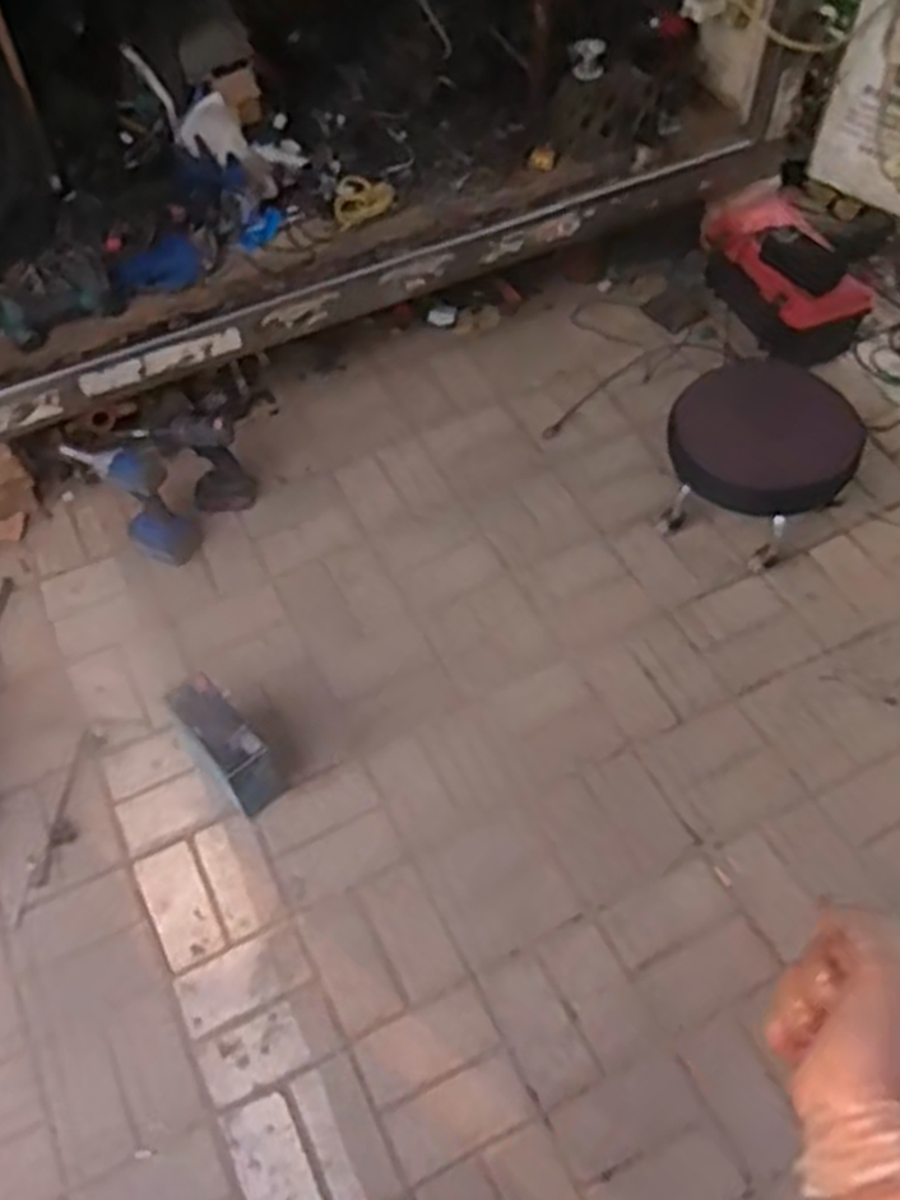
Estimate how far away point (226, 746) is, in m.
1.48
